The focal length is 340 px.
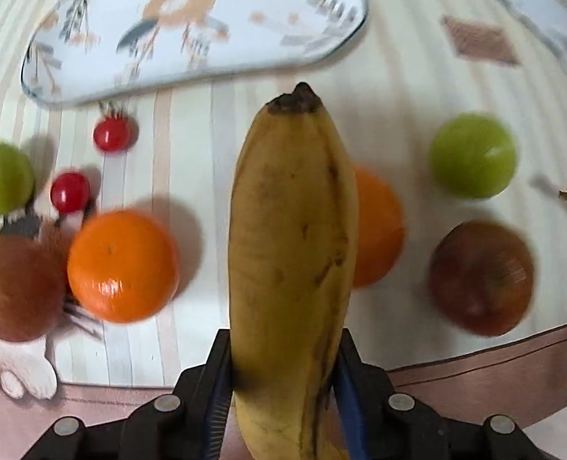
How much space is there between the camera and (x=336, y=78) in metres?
0.23

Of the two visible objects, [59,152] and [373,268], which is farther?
[59,152]

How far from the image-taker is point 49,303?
6.43 inches

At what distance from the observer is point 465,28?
0.24 m

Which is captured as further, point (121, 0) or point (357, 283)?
point (121, 0)

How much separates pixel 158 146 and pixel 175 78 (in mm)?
47

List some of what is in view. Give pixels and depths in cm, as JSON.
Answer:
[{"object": "flower-patterned oval white plate", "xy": [195, 21], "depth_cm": 22.8}, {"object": "speckled yellow banana", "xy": [292, 272], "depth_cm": 7.8}, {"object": "round orange", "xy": [376, 233], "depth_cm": 15.6}]

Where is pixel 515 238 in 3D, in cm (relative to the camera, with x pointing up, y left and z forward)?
(-0.3, -12.4, 15.2)

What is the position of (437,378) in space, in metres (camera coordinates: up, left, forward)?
(-0.092, -0.097, 0.184)

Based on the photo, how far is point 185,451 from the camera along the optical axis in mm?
61

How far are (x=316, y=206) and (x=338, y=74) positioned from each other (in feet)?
0.62

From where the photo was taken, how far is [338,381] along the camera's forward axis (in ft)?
0.31

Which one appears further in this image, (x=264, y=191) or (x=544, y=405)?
(x=544, y=405)

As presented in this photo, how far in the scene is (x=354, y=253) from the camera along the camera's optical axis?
0.08 metres

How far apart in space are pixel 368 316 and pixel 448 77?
19.4 cm

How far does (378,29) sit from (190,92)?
0.16 meters

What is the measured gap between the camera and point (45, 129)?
0.22 meters

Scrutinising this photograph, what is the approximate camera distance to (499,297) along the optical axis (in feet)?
0.47
